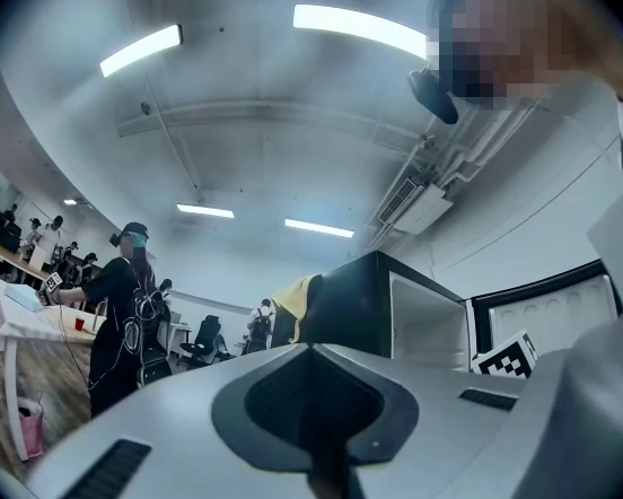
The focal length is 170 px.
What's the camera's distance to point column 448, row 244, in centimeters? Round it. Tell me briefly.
Point column 448, row 244 lies at roughly 227 centimeters from the camera.

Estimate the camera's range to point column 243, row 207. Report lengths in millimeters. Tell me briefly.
Point column 243, row 207 appears at a camera distance of 3670 millimeters.

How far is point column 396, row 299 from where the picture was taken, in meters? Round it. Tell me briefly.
The camera is separated from point column 396, row 299 by 0.28 meters.

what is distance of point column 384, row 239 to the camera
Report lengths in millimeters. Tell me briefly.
The estimated depth of point column 384, row 239 from the camera is 3676 millimeters.

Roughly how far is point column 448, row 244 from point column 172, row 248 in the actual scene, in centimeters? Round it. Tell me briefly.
Point column 172, row 248 lies at a distance from point column 448, row 244 of about 608 centimeters.

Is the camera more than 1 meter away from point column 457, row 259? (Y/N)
Y

